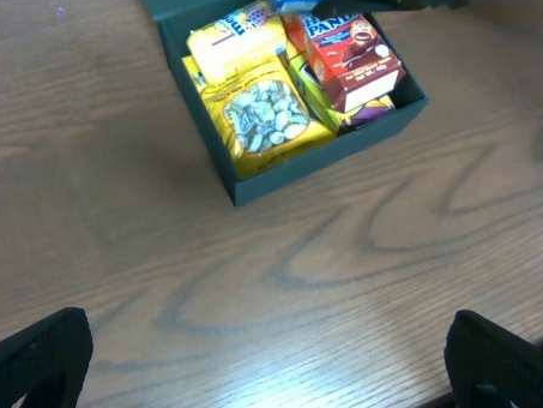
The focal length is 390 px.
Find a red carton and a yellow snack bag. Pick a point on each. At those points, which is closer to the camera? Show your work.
Red carton: at (354, 61), depth ≈ 34.8 cm
Yellow snack bag: at (269, 131), depth ≈ 39.0 cm
Compare the depths: 34.8 < 39.0
Closer: red carton
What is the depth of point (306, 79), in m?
0.39
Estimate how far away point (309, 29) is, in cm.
36.5
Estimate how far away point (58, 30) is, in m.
0.44
